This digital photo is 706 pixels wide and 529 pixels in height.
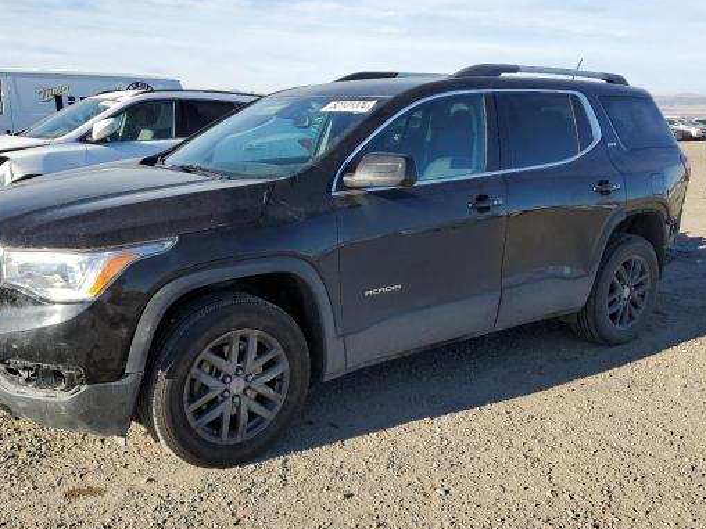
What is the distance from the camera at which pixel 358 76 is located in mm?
5245

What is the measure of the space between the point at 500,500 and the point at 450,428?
0.71 m

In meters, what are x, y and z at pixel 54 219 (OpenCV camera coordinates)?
(-1.28, -0.19, 3.21)

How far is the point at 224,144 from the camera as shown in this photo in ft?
14.9

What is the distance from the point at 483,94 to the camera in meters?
4.57

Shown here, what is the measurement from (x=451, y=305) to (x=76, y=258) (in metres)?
2.07

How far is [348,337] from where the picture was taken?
12.5 ft

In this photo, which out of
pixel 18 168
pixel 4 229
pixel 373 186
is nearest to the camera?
pixel 4 229

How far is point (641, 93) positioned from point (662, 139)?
38cm

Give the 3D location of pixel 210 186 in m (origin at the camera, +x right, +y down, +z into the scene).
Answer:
(-0.69, -0.38, 3.64)

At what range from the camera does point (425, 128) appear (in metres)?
4.25

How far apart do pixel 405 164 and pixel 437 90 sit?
2.75 ft

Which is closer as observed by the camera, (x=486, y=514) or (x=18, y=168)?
(x=486, y=514)

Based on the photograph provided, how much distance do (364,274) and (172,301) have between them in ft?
3.39

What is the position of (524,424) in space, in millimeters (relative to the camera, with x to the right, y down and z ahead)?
(934, 872, 4140)

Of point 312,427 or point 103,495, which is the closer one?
point 103,495

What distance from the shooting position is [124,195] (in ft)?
11.5

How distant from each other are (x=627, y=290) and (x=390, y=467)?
9.04 ft

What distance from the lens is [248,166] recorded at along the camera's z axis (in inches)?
160

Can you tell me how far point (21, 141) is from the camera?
27.0 feet

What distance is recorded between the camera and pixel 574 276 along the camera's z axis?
4997mm

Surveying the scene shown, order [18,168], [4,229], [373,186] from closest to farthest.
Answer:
[4,229] → [373,186] → [18,168]

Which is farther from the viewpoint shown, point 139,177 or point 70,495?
point 139,177
